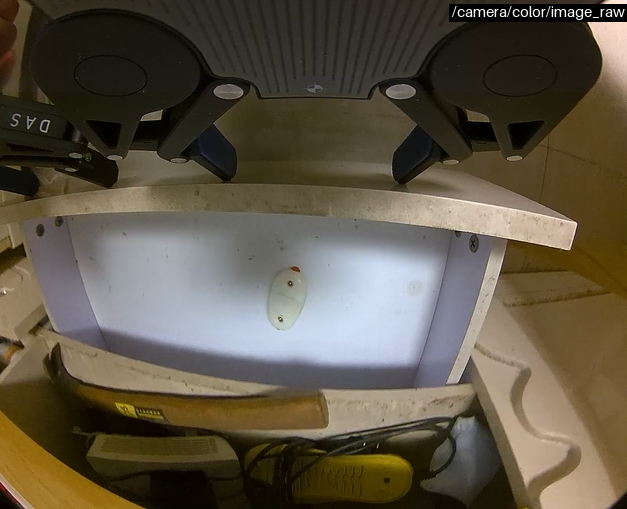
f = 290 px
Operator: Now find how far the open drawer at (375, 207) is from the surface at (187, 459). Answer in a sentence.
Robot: Going straight from the surface at (187, 459) to the open drawer at (375, 207) covers 25.6 cm.
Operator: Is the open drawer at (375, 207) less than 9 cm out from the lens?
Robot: no
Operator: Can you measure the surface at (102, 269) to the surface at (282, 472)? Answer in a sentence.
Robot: distance from the surface at (102, 269) to the surface at (282, 472) is roughly 27.9 cm
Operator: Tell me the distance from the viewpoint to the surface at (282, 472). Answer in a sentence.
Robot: From the viewpoint of this photo, the surface at (282, 472) is 18.3 cm away.
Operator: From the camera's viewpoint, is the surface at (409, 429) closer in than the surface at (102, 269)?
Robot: yes
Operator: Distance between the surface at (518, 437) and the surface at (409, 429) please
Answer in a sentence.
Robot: Going straight from the surface at (518, 437) to the surface at (409, 429) covers 9.5 cm.
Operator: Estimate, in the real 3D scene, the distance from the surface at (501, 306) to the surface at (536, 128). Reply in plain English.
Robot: Straight-line distance, the surface at (501, 306) to the surface at (536, 128): 26.1 cm.
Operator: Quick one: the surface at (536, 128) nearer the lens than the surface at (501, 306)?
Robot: yes
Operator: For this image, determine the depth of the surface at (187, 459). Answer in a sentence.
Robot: Looking through the camera, the surface at (187, 459) is about 18.8 cm away.
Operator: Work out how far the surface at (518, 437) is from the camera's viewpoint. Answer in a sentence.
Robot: The distance from the camera to the surface at (518, 437) is 12.9 cm.
